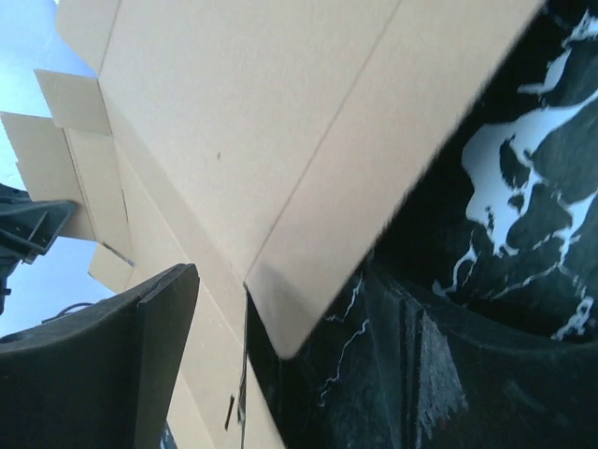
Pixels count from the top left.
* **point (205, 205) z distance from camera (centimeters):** 24
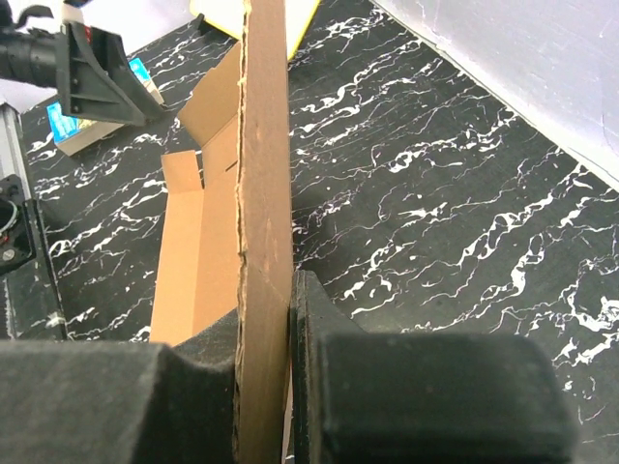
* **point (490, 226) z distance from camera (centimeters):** 48
